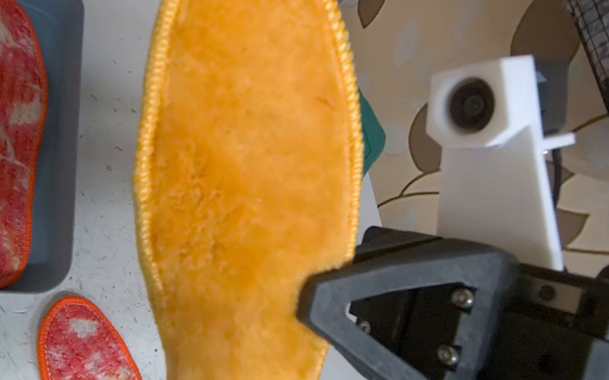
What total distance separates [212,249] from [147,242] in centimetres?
2.2

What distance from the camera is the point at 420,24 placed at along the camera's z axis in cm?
78.9

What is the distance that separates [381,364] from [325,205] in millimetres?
59

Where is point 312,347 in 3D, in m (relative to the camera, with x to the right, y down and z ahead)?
(0.002, 0.055, 0.148)

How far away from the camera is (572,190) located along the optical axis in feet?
2.171

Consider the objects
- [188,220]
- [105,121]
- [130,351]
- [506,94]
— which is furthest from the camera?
[105,121]

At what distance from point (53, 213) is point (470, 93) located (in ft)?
0.990

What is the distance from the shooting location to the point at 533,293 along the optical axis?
0.589 feet

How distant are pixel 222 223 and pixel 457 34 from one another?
71.9 centimetres

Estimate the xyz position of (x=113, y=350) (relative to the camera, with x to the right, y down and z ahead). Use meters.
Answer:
(-0.162, 0.129, 0.304)

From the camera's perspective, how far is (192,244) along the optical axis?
0.408 feet

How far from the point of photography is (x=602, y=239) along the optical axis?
0.641m

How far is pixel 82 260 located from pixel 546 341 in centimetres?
31.2

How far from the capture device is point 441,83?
0.700ft

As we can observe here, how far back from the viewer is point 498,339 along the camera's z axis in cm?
17.6

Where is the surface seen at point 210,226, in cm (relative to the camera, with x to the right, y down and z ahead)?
(-3.1, 1.1, 12.7)

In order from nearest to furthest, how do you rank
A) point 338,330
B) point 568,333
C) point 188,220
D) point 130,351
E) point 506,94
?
point 188,220 → point 338,330 → point 568,333 → point 506,94 → point 130,351

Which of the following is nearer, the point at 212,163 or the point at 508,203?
the point at 212,163

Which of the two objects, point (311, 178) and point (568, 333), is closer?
point (311, 178)

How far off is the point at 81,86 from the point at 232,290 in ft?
0.948

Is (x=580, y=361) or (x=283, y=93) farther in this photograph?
(x=580, y=361)

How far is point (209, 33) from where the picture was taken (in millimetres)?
118

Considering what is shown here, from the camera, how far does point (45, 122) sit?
0.311 metres
